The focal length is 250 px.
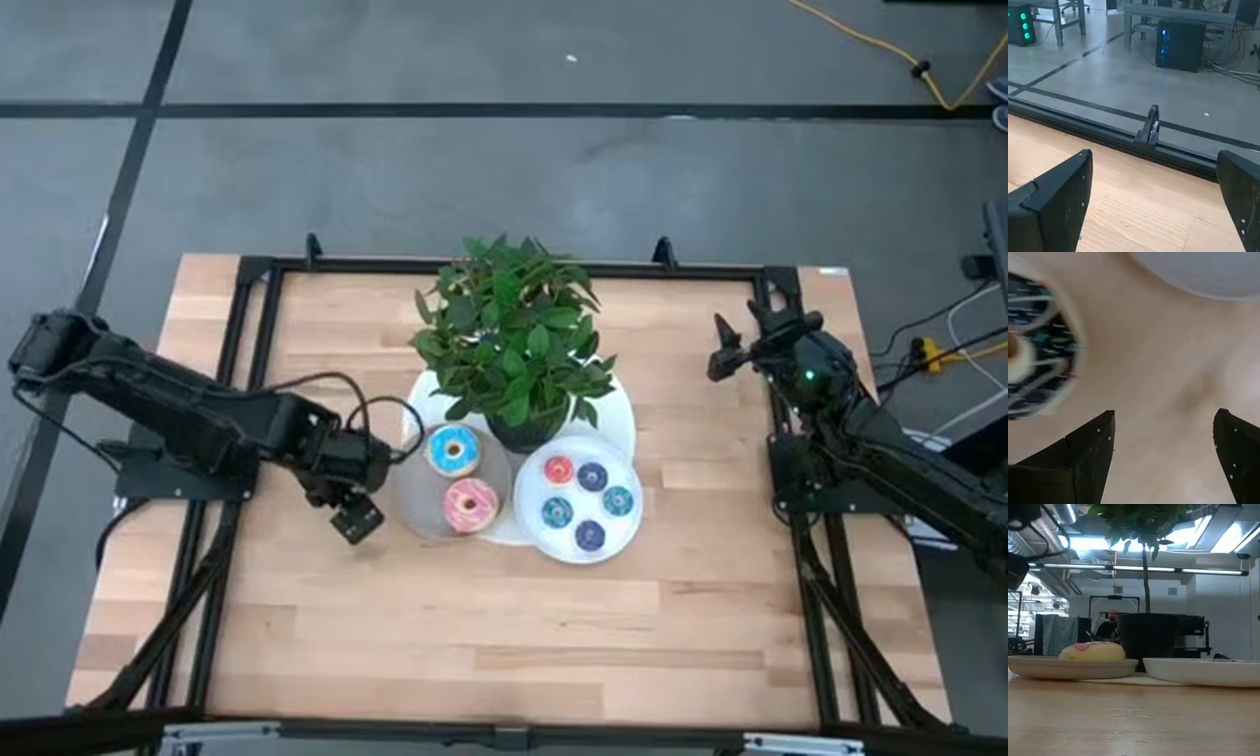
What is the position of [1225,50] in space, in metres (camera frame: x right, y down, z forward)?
(0.994, -0.820, 2.706)

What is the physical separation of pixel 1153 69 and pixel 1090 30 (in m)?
1.592

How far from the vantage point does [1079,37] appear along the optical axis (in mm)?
3365

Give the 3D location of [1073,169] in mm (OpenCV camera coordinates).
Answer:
(-22, 16, 89)

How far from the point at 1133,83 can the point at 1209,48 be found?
1.177 meters

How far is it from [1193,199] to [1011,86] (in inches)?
88.16

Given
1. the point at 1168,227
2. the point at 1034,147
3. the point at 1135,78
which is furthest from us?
the point at 1135,78

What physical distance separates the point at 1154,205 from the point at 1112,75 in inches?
88.84

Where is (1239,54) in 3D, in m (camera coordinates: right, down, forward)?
(1.226, -0.829, 2.882)

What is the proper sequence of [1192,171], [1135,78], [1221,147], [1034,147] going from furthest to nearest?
[1135,78] > [1221,147] > [1034,147] > [1192,171]

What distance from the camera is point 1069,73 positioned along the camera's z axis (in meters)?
2.417

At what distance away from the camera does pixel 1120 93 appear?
2125mm

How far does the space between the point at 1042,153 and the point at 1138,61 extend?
2532 mm

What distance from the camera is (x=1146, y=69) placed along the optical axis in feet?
8.440

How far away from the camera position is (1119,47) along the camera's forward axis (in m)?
3.070

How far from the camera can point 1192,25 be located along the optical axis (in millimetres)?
2296

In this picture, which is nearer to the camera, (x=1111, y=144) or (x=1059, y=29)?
(x=1111, y=144)

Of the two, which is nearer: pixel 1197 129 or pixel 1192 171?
pixel 1192 171

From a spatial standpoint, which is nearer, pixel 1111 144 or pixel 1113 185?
pixel 1113 185

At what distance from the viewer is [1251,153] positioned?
61.01 inches

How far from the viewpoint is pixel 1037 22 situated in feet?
11.991

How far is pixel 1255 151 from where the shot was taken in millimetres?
1573

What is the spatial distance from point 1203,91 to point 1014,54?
6.960 ft
